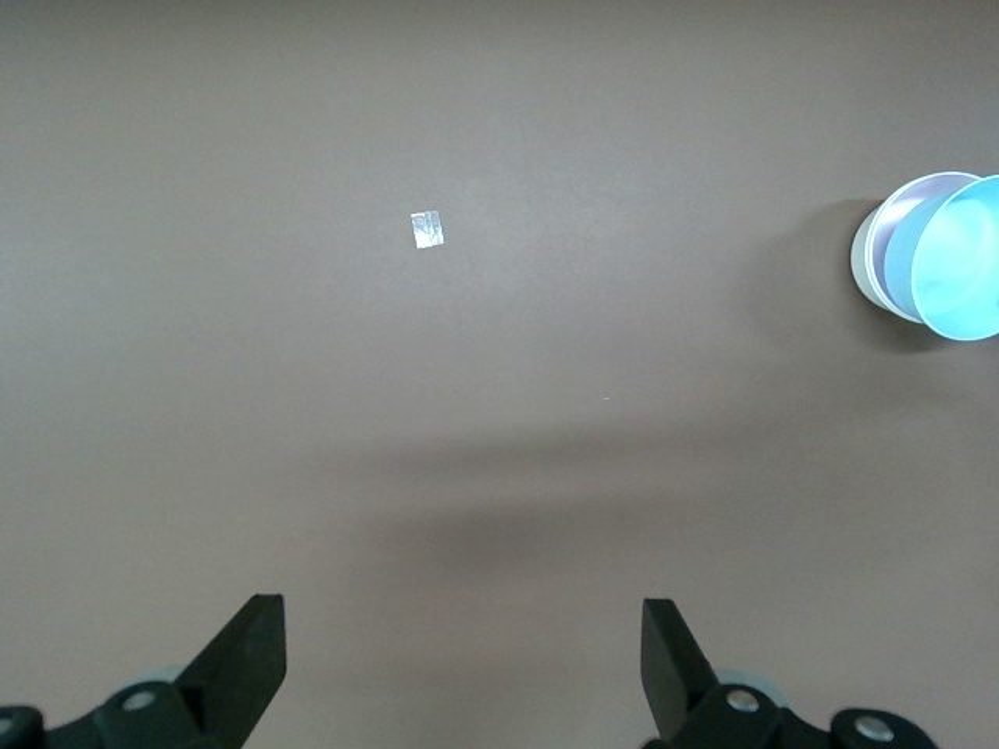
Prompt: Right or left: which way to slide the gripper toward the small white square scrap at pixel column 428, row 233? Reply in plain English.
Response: Relative to the gripper, the small white square scrap at pixel column 428, row 233 is on the left.

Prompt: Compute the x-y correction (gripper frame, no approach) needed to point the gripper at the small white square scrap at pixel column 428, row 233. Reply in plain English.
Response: To line the gripper up with the small white square scrap at pixel column 428, row 233 in its own frame, it should move 5.7 cm left and 15.9 cm up.

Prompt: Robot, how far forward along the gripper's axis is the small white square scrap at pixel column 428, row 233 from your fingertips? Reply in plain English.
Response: Ignoring sideways offset, the small white square scrap at pixel column 428, row 233 is ahead of the fingertips along the gripper's pointing direction by 38.1 cm.

